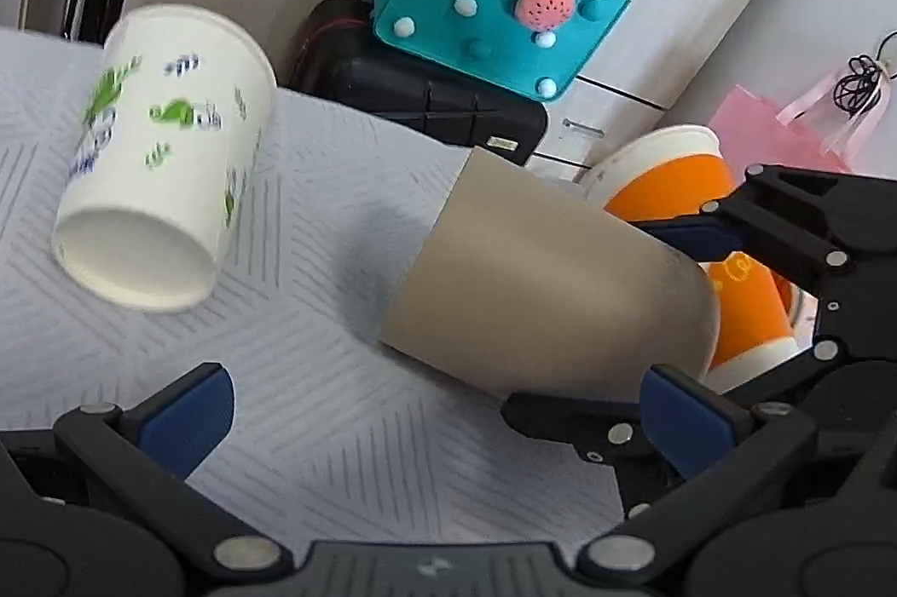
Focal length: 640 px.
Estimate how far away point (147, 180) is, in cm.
16.2
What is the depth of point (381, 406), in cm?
21.1
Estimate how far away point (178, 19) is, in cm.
19.4
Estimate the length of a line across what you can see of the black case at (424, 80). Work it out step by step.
Physical size ≈ 37.0 cm
Opposite edges: (300, 35), (547, 124)
Apparent size = √((547 − 300)² + (124 − 35)²) = 263 px
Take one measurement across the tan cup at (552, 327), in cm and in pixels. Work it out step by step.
Physical size ≈ 6.7 cm
Opposite edges: (522, 391), (607, 214)
Apparent size = √((607 − 522)² + (391 − 214)²) = 196 px
